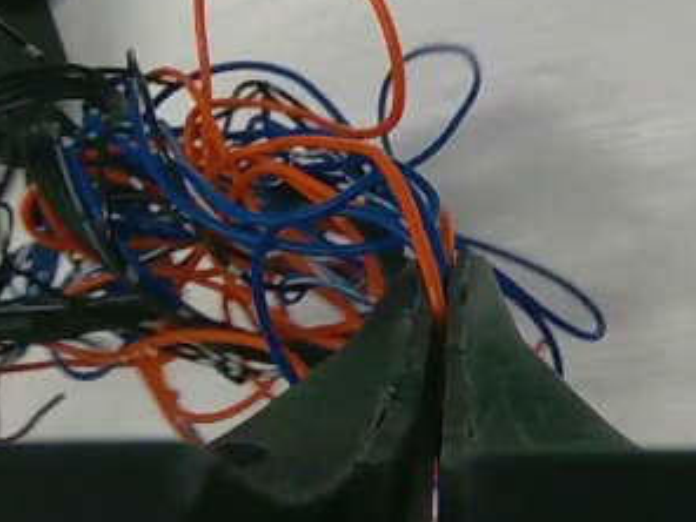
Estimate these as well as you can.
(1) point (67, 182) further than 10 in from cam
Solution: no
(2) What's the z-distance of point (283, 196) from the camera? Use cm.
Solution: Estimated at 17.9 cm.
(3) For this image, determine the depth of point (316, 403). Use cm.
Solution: 9.2 cm from the camera.
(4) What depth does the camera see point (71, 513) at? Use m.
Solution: It's about 0.035 m away.
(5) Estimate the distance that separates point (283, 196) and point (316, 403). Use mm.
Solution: My estimate is 91 mm.
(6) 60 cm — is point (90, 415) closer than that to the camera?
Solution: yes
